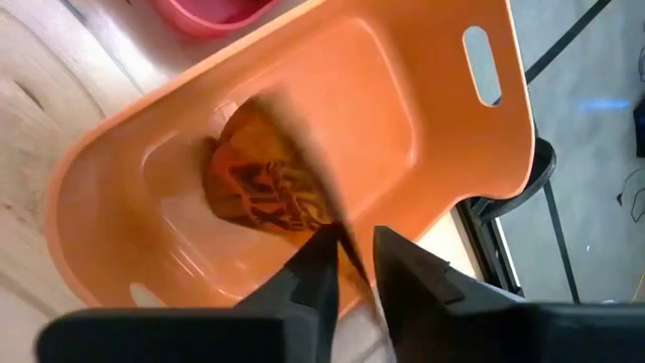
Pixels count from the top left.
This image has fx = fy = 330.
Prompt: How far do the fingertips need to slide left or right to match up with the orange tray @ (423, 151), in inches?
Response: 2.2 right

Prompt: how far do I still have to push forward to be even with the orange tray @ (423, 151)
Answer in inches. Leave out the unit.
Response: 4.8

